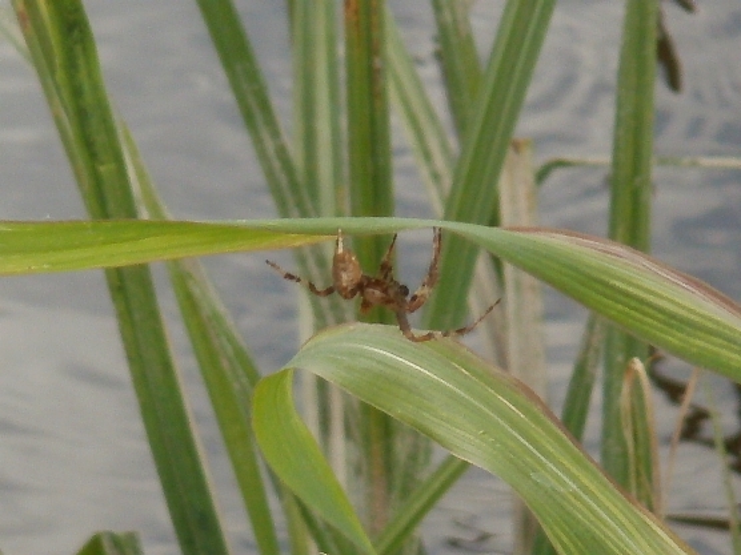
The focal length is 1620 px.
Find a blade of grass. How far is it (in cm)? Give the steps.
Location: (420, 117)
Opposite edges: (388, 11), (441, 213)
Size in the image = sqrt((441 - 388)**2 + (213 - 11)**2) = 209 px
True size ~ 3.7 cm
Distance from the camera = focal length * true size / size in the image = 1620 * 3.7 / 209 = 28.7 cm
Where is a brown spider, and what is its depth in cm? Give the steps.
Location: (383, 286)
Opposite edges: (268, 260), (484, 316)
Size in the image = sqrt((484 - 268)**2 + (316 - 260)**2) = 223 px
True size ~ 3.1 cm
Distance from the camera = focal length * true size / size in the image = 1620 * 3.1 / 223 = 22.5 cm
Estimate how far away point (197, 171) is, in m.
0.38
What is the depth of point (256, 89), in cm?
23.0
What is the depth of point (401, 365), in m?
0.17
